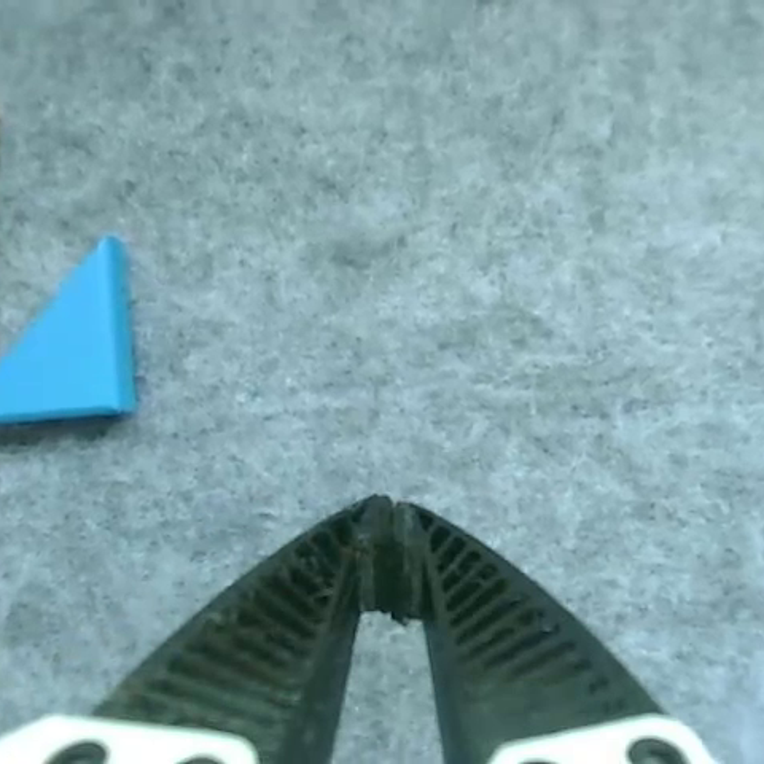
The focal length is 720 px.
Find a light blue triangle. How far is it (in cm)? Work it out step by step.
Position in the image: (69, 370)
Endpoints: (28, 328), (128, 412)
Size in the image = √((128 - 28)² + (412 - 328)²) = 131 px
Physical size ≈ 2.5 cm
Depth = focal length × physical size / size in the image = 720 × 2.5 / 131 = 13.7 cm
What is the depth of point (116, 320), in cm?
14.0
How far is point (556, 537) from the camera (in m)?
0.14
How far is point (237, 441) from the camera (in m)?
0.14
